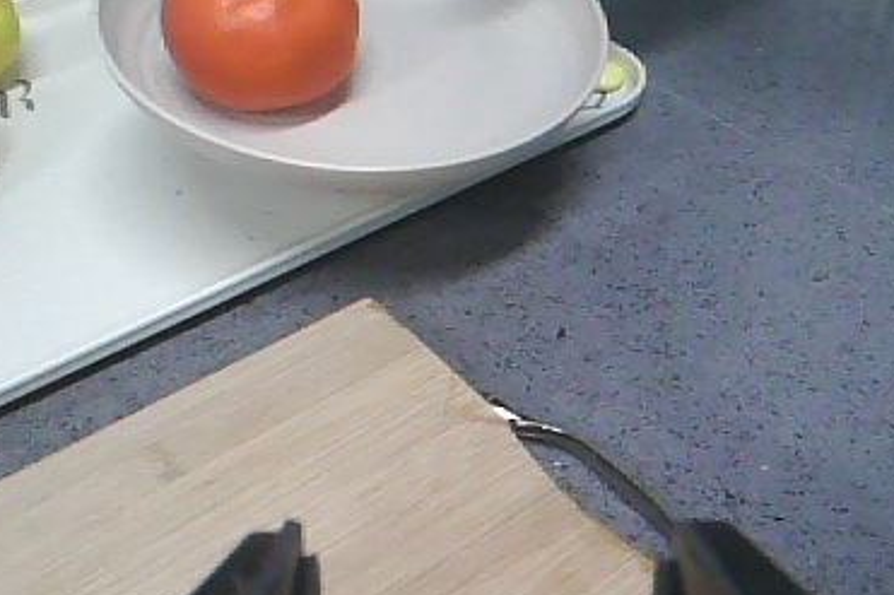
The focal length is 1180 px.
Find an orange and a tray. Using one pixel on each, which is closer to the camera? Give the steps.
Orange: pixel (261, 15), depth: about 43.3 cm
Tray: pixel (95, 234), depth: about 48.5 cm
Comparison: 43.3 < 48.5
Answer: orange
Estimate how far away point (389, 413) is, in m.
0.395
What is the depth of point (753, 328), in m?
0.446
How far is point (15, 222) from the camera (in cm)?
49.2
